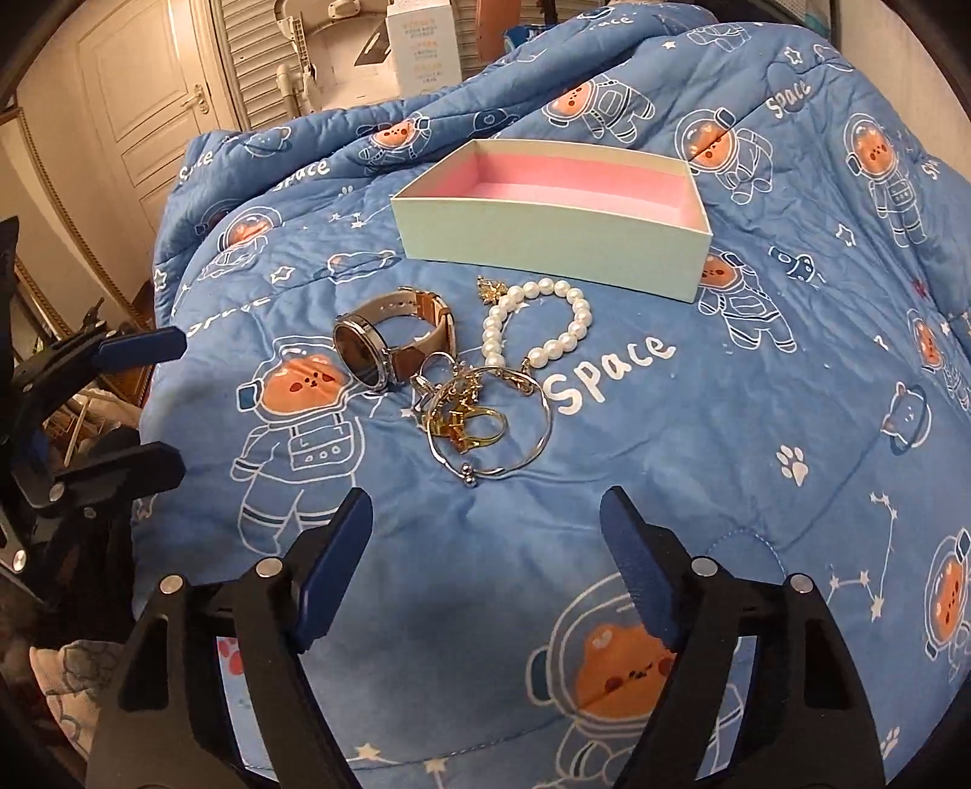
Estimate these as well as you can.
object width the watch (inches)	2.4
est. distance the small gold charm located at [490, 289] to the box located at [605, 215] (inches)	3.1
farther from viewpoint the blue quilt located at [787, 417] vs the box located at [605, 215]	box
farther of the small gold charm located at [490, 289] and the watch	small gold charm
